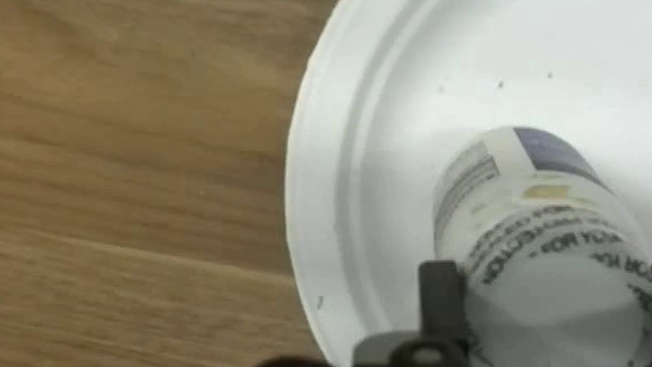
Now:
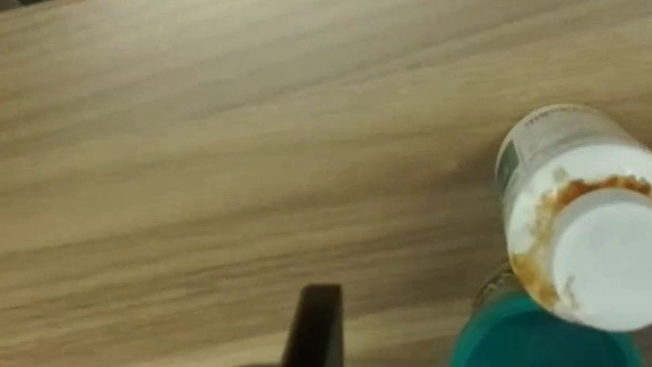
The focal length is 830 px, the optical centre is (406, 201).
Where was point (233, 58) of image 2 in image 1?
out of view
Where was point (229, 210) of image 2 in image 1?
out of view
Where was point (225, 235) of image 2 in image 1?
out of view
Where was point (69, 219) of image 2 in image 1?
out of view
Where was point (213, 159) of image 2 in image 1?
out of view
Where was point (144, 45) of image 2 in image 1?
out of view
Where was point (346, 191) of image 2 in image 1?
out of view
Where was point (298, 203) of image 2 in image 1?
out of view
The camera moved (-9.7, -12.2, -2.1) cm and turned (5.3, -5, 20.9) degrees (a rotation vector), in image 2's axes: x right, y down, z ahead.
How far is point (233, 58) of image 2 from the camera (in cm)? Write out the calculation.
In image 1: out of view, so can't triangulate
Estimated depth ~ 25.4 cm
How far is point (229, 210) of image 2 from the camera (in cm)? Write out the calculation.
In image 1: out of view, so can't triangulate
Estimated depth ~ 26.5 cm
